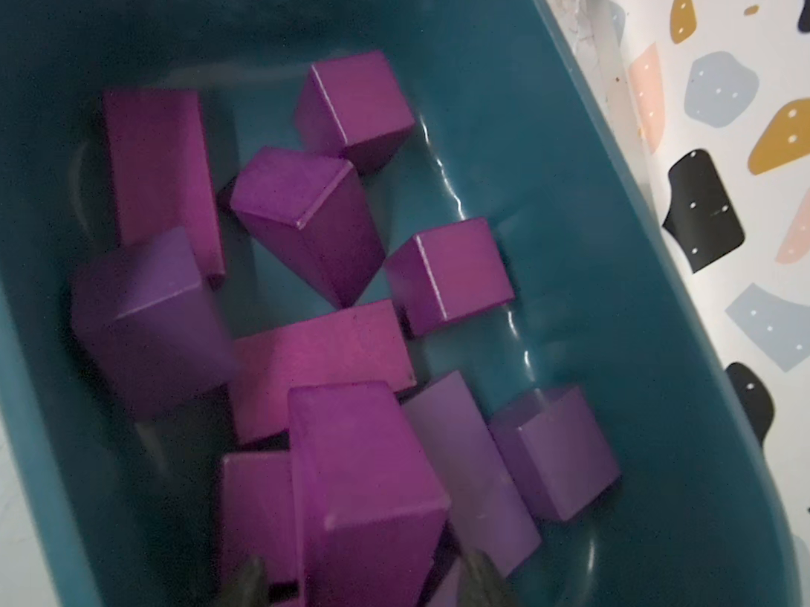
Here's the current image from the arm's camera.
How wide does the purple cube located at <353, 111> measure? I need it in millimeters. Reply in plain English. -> I'd estimate 37 mm.
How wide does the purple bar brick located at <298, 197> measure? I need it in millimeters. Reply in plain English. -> I'd estimate 36 mm.
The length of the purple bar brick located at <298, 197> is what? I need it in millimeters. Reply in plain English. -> Around 55 mm long.
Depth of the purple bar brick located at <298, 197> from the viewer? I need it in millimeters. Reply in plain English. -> It's 153 mm away.
